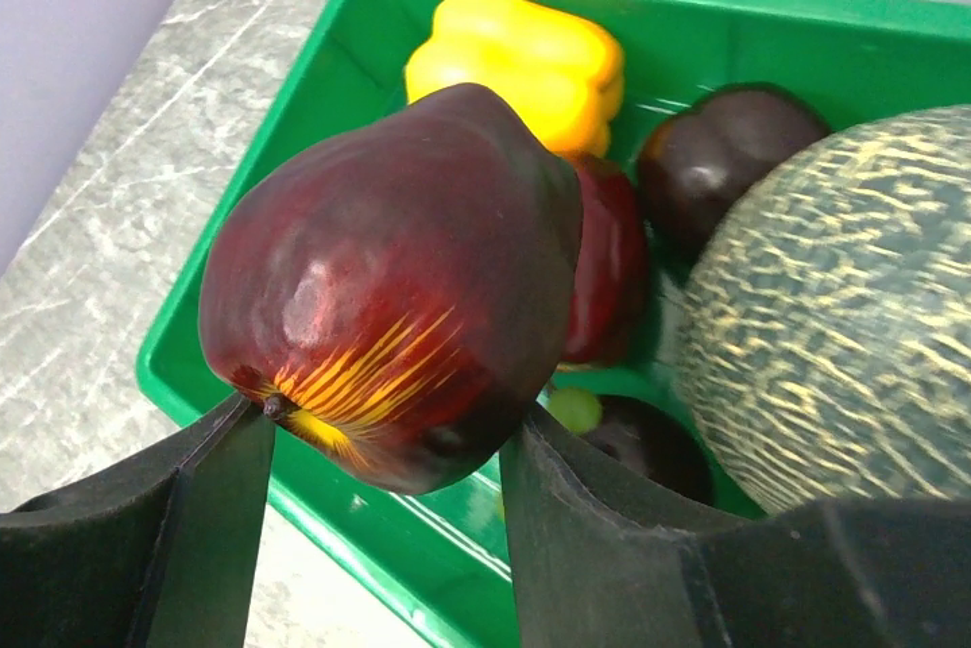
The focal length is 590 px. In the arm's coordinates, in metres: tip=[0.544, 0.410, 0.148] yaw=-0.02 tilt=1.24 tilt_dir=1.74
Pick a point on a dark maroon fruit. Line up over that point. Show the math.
Dark maroon fruit: pixel (395, 270)
Spot straight below the gripper: (388, 394)
Gap right in the picture ≈ 0.031 m
Gap up in the picture ≈ 0.010 m
Picture right, in the arm's axes = (cos(yaw), sin(yaw)) = (cos(-0.02), sin(-0.02)) = (1.000, -0.020)
Picture up, in the arm's axes = (-sin(yaw), cos(yaw)) = (0.020, 1.000)
Move = gap right × picture right + gap up × picture up = 0.031 × (1.000, -0.020) + 0.010 × (0.020, 1.000) = (0.031, 0.009) m
New position = tip + move = (0.544, 0.410) + (0.031, 0.009) = (0.575, 0.419) m
Distance to move = √(0.031² + 0.009²) = 0.032 m
Lined up before the move (within 0.02 m)? 0.032 ≥ 0.02, so no
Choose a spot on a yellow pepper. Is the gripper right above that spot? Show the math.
Yellow pepper: pixel (517, 68)
Spot straight below the gripper: (388, 394)
Gap right in the picture ≈ 0.024 m
Gap up in the picture ≈ 0.134 m
Picture right, in the arm's axes = (cos(yaw), sin(yaw)) = (cos(-0.02), sin(-0.02)) = (1.000, -0.020)
Picture up, in the arm's axes = (-sin(yaw), cos(yaw)) = (0.020, 1.000)
Move = gap right × picture right + gap up × picture up = 0.024 × (1.000, -0.020) + 0.134 × (0.020, 1.000) = (0.027, 0.134) m
New position = tip + move = (0.544, 0.410) + (0.027, 0.134) = (0.571, 0.544) m
Distance to move = √(0.027² + 0.134²) = 0.137 m
Lined up (within 0.02 m)? 0.137 ≥ 0.02, so no
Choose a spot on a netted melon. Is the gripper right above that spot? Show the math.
Netted melon: pixel (840, 311)
Spot straight below the gripper: (388, 394)
Gap right in the picture ≈ 0.099 m
Gap up in the picture ≈ 0.009 m
Picture right, in the arm's axes = (cos(yaw), sin(yaw)) = (cos(-0.02), sin(-0.02)) = (1.000, -0.020)
Picture up, in the arm's axes = (-sin(yaw), cos(yaw)) = (0.020, 1.000)
Move = gap right × picture right + gap up × picture up = 0.099 × (1.000, -0.020) + 0.009 × (0.020, 1.000) = (0.099, 0.007) m
New position = tip + move = (0.544, 0.410) + (0.099, 0.007) = (0.643, 0.417) m
Distance to move = √(0.099² + 0.007²) = 0.099 m
Lined up (within 0.02 m)? 0.099 ≥ 0.02, so no
